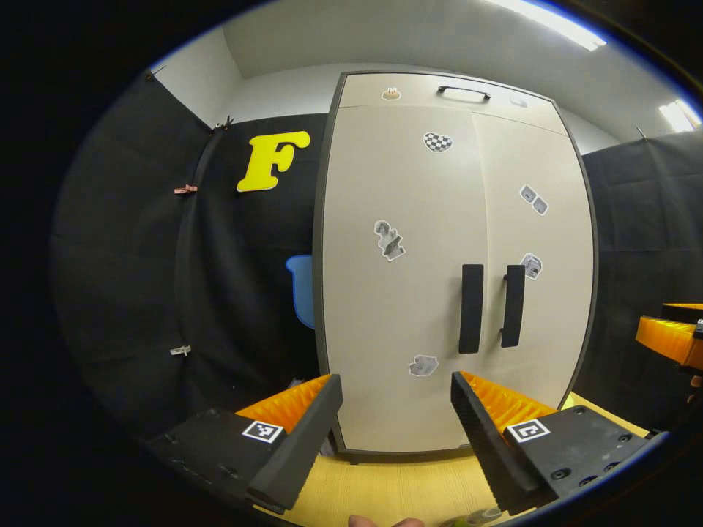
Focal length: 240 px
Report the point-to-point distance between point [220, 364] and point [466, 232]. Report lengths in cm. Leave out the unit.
103.0
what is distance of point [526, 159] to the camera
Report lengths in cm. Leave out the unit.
32.3
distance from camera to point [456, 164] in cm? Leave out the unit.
35.0
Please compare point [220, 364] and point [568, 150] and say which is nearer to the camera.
point [568, 150]
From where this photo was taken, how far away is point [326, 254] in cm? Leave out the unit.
38.8
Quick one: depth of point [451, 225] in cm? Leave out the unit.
34.6
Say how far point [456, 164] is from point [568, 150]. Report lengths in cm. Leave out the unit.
30.5
